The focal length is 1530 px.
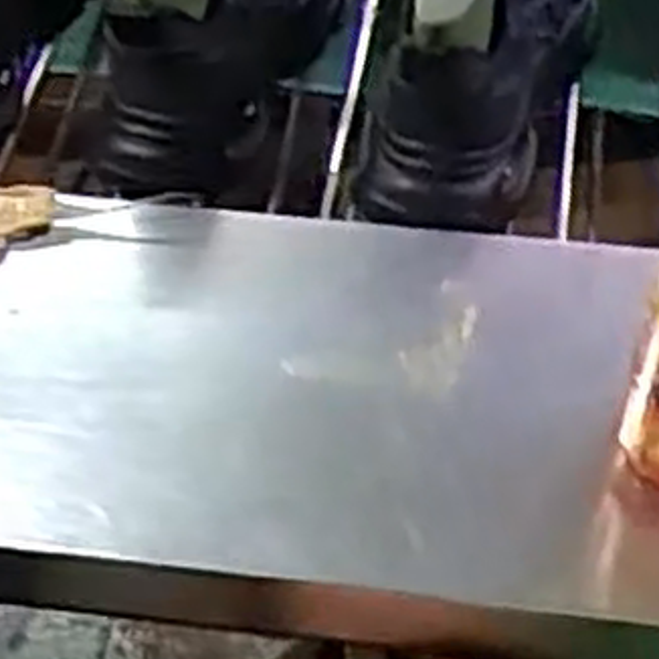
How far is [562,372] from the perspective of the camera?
809 mm

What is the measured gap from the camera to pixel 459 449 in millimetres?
787

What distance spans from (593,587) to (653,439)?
76 millimetres

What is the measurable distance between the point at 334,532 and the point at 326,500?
0.079ft

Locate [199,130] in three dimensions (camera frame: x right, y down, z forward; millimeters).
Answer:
(-80, -122, 939)

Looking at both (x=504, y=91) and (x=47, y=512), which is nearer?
(x=47, y=512)

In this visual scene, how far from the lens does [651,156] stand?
164.2 centimetres

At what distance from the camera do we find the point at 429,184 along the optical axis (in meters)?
0.916

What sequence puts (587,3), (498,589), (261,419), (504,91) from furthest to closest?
(587,3)
(504,91)
(261,419)
(498,589)

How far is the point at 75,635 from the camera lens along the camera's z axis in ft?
5.299

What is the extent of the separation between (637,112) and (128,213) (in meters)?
0.829

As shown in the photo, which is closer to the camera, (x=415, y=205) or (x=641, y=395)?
(x=641, y=395)

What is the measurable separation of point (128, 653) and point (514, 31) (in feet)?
2.971

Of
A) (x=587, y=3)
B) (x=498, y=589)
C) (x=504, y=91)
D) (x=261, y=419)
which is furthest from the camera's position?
(x=587, y=3)

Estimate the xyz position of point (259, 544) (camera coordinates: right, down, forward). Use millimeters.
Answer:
(-34, 106, 751)

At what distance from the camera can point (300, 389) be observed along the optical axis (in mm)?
816

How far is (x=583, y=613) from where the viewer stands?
72.3 centimetres

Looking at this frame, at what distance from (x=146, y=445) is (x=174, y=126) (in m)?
0.238

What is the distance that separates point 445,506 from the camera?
759 millimetres

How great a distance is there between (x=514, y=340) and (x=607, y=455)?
0.314 ft

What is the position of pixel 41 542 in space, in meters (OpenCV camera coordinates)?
(-0.144, 0.106, 0.757)

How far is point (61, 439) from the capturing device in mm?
797
